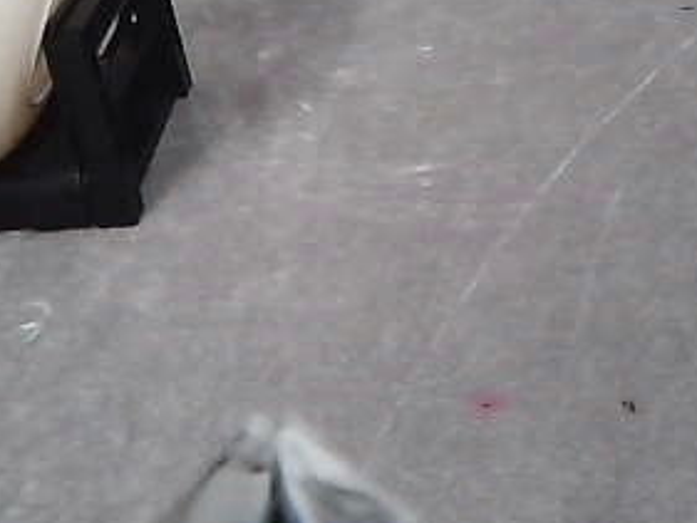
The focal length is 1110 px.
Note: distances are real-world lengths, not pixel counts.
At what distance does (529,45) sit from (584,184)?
0.12 metres

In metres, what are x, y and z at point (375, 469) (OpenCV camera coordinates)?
(0.007, 0.055, 0.296)

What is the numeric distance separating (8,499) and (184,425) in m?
0.05

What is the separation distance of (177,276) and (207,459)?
9.3 cm

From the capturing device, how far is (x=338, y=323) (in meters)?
0.35

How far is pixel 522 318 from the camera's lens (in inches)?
13.25

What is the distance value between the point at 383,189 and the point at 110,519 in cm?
16.7

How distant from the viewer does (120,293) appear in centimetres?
38.0

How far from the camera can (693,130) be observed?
40.6 cm

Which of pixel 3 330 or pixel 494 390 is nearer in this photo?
pixel 494 390

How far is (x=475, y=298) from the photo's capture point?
1.141ft

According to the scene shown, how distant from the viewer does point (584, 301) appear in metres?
0.34

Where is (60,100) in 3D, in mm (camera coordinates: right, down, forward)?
(-103, -58, 392)

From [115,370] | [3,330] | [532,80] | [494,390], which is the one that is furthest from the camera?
[532,80]

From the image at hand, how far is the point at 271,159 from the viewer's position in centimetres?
44.0

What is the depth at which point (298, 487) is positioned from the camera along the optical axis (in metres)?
0.11

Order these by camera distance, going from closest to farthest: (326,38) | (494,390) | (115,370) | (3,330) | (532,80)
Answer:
(494,390), (115,370), (3,330), (532,80), (326,38)

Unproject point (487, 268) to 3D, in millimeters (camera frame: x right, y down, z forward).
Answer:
(44, 2, 359)

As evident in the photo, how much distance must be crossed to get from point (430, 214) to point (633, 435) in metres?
0.12

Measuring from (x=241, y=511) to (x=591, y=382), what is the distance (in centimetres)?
21.8

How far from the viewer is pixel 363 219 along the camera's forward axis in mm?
394

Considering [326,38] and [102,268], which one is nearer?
[102,268]
